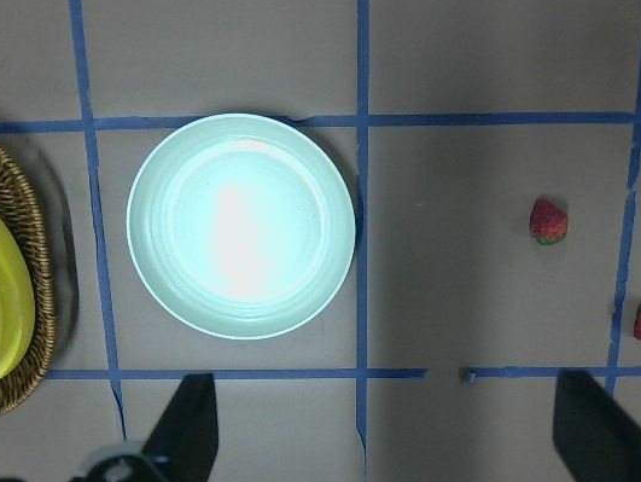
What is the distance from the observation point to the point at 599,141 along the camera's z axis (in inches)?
18.86

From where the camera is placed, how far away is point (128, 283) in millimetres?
525

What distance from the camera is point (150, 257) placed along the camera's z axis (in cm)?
50.3

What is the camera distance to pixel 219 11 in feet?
1.545

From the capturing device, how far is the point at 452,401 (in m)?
0.536

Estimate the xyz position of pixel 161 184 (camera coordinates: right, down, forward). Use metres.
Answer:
(-0.137, -0.049, 0.493)

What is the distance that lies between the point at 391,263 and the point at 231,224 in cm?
14.8

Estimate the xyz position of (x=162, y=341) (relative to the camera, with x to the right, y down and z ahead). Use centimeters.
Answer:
(-14.8, 9.4, 53.6)

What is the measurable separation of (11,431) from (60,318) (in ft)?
0.443

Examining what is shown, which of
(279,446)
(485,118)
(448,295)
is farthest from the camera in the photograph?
(279,446)

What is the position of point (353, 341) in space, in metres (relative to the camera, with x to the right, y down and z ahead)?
(0.031, 0.094, 0.527)

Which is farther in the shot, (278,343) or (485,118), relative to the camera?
(278,343)

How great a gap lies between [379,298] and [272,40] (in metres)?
0.243

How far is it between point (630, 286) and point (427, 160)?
8.76 inches

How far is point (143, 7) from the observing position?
0.474 metres

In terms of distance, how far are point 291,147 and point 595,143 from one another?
262mm

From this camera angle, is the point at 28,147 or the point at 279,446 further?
the point at 279,446

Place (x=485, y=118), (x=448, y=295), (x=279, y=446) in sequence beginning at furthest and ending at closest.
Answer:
(x=279, y=446), (x=448, y=295), (x=485, y=118)

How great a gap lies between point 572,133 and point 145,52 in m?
0.369

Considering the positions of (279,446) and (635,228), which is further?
(279,446)

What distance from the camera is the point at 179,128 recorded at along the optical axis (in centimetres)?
49.3

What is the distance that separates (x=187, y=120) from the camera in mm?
491

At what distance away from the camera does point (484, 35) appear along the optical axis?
0.464 meters
